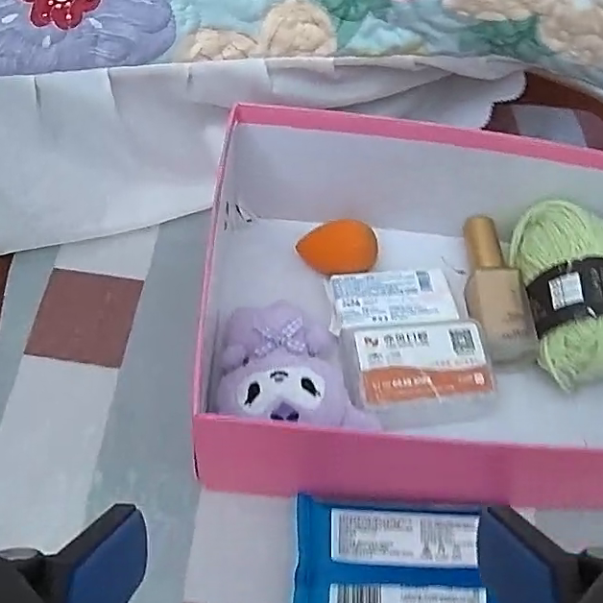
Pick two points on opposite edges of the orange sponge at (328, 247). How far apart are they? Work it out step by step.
Real span ≈ 5.4 cm
Endpoints: (296, 251), (377, 243)
Apparent span = √((377 - 296)² + (251 - 243)²) = 81 px
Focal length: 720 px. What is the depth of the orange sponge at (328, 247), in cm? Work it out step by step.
Depth = focal length · real span / apparent span = 720 · 5.4 / 81 = 48.0 cm
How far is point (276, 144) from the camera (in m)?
0.437
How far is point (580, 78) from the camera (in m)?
0.428
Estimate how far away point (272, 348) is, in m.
0.417
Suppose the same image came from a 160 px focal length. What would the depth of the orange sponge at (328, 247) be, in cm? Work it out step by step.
Depth = focal length · real span / apparent span = 160 · 5.4 / 81 = 10.7 cm
